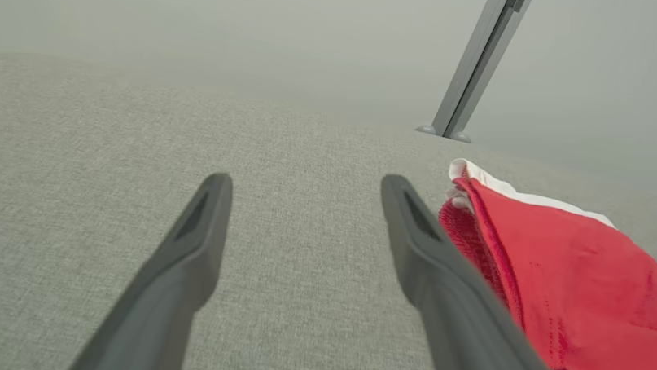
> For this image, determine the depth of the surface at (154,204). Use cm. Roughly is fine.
26
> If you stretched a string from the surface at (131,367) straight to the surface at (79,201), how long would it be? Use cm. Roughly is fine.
23
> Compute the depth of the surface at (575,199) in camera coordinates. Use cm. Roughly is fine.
40
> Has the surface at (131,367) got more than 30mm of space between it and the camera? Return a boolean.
true
